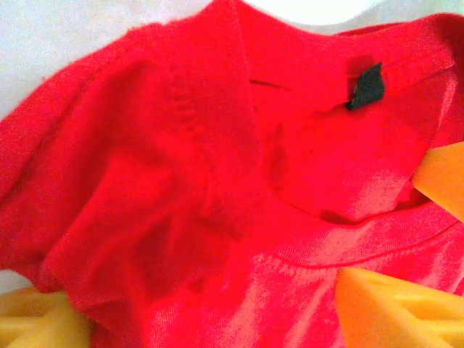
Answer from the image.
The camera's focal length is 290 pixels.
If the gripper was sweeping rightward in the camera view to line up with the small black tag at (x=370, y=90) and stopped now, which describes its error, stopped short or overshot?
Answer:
stopped short
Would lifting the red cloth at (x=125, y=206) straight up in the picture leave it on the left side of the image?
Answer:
yes
